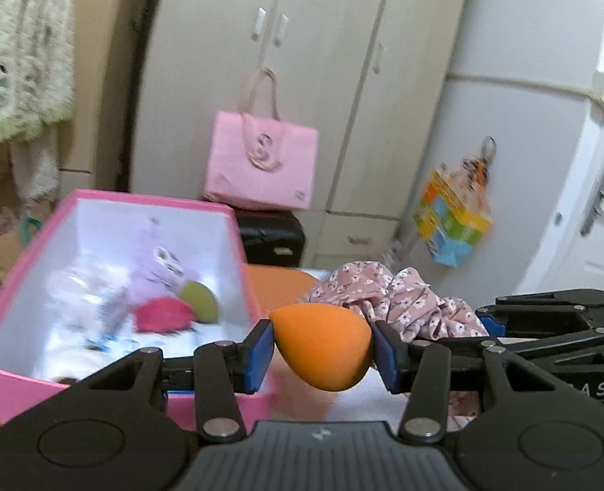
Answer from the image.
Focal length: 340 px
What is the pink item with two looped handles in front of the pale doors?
It is a pink bag.
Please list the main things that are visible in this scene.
Gripper, round orange object, pink-rimmed box, purple plush, floral fabric, pink bag, cabinet
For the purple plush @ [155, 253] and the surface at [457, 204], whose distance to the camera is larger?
the surface at [457, 204]
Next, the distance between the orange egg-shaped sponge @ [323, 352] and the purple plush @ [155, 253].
about 30.1 cm
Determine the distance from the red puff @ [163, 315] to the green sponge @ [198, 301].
about 5.1 cm
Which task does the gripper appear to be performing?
Picking up and moving a small object
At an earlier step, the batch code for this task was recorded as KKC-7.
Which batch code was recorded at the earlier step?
The recorded batch code was KKC-7.
